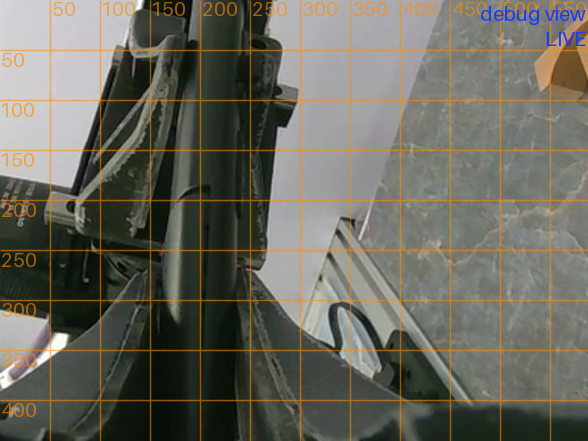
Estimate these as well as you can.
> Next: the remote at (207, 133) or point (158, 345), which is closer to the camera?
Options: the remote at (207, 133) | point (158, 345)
point (158, 345)
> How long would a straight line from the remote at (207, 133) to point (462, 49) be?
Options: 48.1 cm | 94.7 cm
48.1 cm
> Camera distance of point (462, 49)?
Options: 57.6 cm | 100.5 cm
57.6 cm
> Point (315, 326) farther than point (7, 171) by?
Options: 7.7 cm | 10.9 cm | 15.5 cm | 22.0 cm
10.9 cm
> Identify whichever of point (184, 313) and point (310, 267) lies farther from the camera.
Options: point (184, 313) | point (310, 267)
point (310, 267)
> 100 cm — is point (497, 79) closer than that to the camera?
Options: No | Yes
Yes
